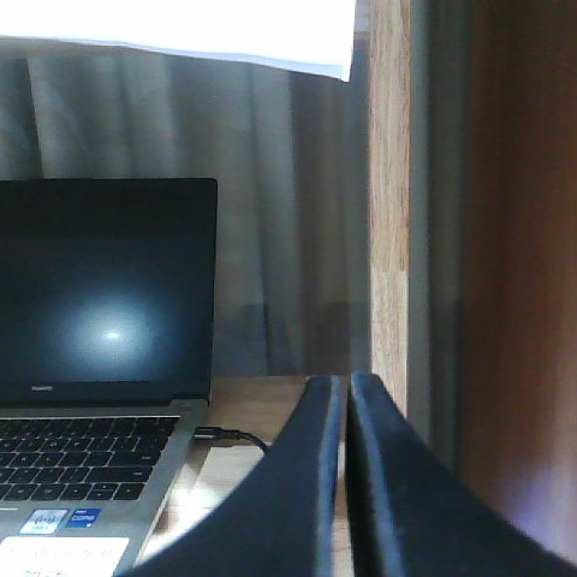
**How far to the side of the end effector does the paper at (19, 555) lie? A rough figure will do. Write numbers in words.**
left nineteen centimetres

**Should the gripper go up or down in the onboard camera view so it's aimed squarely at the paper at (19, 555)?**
down

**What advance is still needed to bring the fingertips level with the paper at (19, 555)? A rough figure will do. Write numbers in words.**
seventeen centimetres

